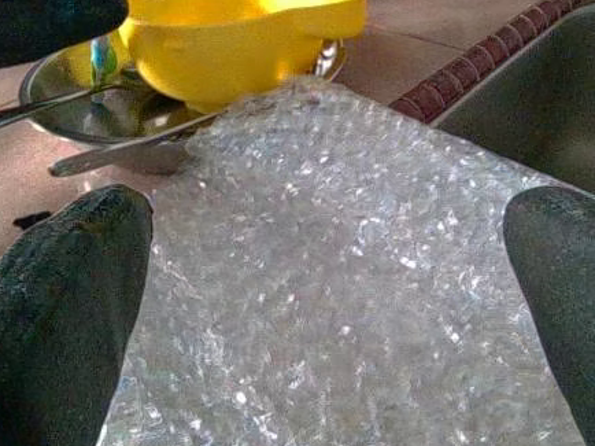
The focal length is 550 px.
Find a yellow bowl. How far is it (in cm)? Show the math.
Pixel: (217, 32)
Opposite edges: (129, 50), (365, 13)
Apparent size = √((365 - 129)² + (50 - 13)²) = 239 px
Physical size ≈ 11.1 cm
Depth = focal length · physical size / apparent size = 550 · 11.1 / 239 = 25.5 cm
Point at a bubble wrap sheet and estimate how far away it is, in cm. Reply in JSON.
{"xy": [335, 357], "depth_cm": 13.1}
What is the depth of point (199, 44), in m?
0.238
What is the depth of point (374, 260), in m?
0.152
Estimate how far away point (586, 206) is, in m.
0.083
